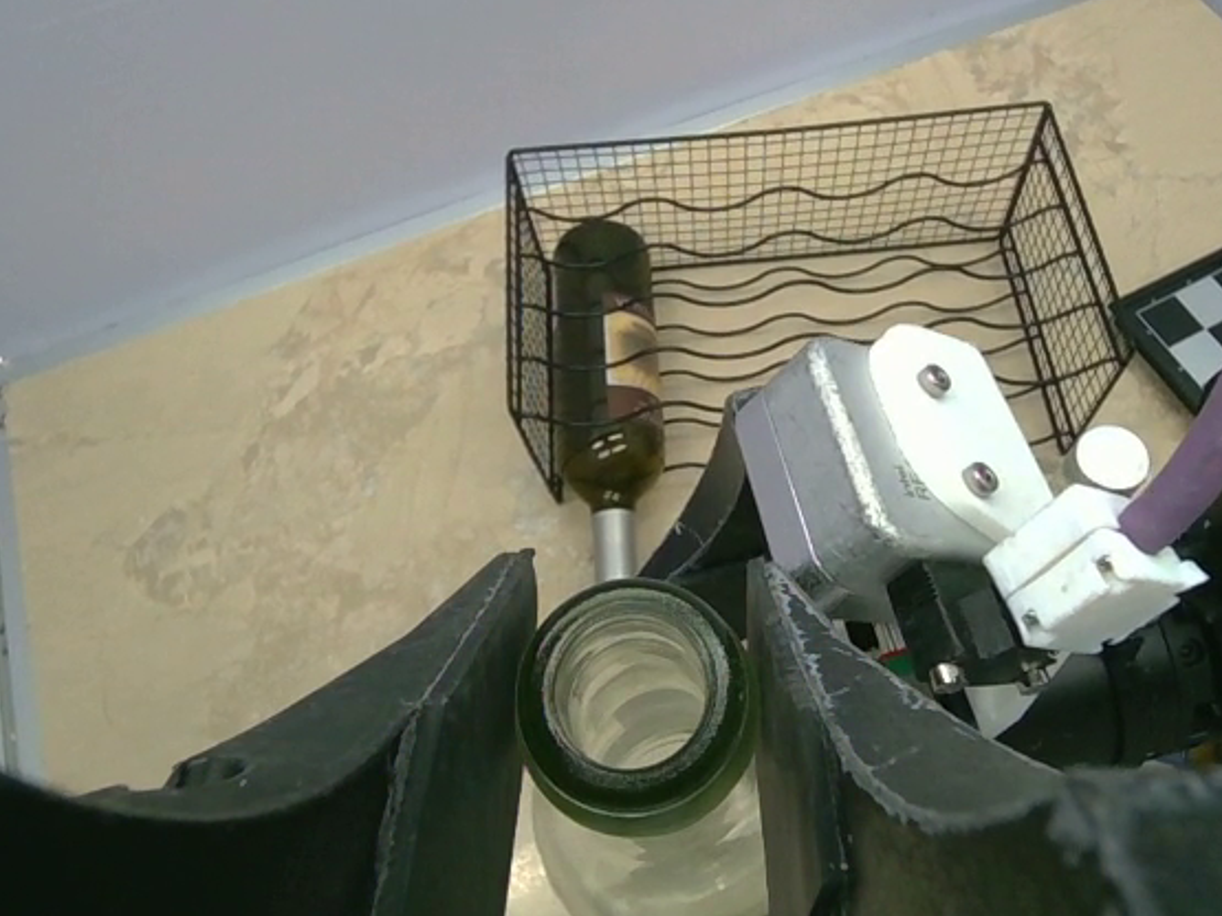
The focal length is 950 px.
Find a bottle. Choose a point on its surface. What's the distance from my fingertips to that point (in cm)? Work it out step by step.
Where the fingertips would meet: at (641, 569), depth ≈ 14.8 cm
Bottle: at (604, 362), depth ≈ 63.3 cm
Forward = object depth − fingertip depth = 63.3 − 14.8 = 48.5 cm
Right of the fingertips ≈ -5.1 cm
Down from the fingertips ≈ -5.8 cm
Distance = √(forward² + right² + down²) = √(48.5² + (-5.1)² + (-5.8)²) = 49.1 cm
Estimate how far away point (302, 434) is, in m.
0.71
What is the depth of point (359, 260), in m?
0.78
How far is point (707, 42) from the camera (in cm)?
79.5
